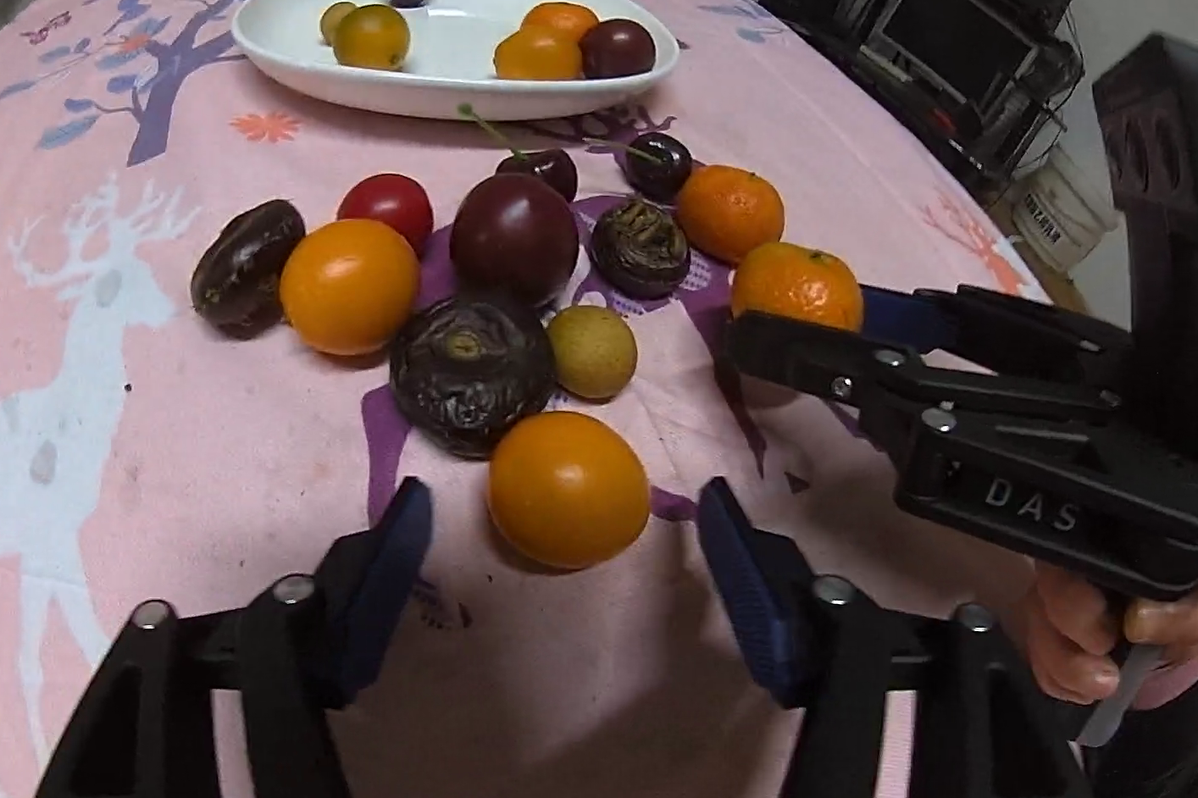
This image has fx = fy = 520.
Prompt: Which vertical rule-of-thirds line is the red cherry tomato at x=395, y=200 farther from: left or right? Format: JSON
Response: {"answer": "right"}

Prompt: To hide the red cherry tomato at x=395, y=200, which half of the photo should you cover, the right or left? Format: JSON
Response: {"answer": "left"}

